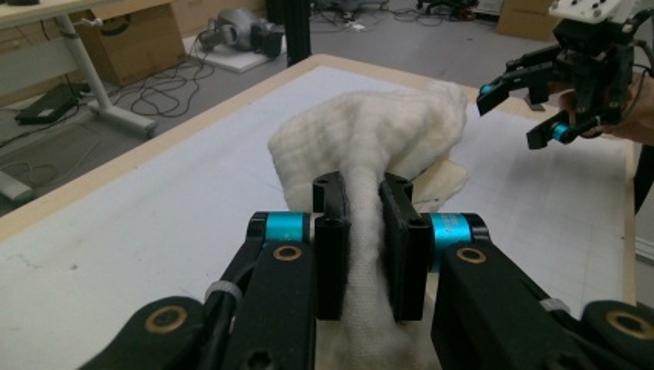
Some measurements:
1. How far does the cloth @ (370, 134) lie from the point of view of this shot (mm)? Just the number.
124
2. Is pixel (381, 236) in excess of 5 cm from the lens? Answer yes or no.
Yes.
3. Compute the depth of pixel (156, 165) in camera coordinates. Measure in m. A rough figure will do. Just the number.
0.42
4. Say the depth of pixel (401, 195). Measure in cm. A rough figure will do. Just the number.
9
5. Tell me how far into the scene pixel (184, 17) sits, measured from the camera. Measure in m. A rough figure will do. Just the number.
2.50
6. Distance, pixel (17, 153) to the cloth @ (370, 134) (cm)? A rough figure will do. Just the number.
207
